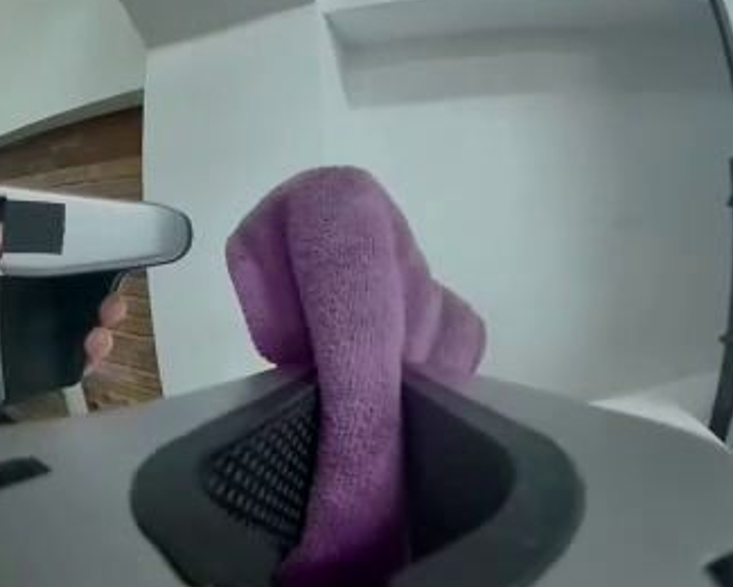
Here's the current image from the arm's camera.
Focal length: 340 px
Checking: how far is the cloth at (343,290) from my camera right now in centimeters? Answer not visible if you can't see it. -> Around 9.5 centimeters.
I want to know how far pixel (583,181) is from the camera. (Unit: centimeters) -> Around 61.0 centimeters.
